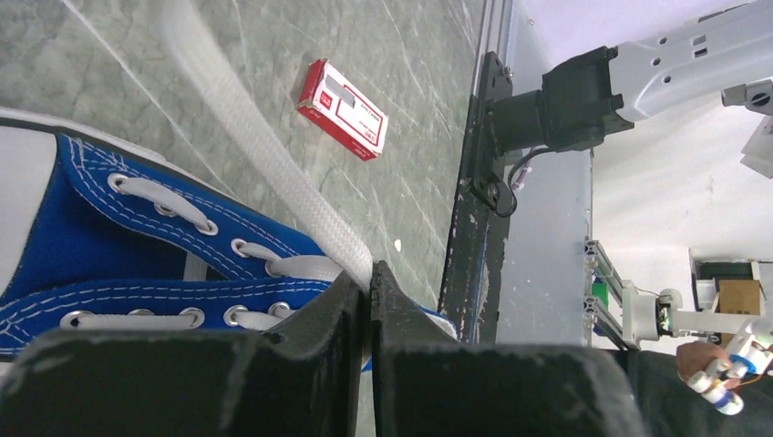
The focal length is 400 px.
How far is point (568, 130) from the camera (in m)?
0.394
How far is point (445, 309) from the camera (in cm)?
37.3
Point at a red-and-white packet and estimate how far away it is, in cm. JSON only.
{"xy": [342, 110], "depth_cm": 26.9}
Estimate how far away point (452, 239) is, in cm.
39.5
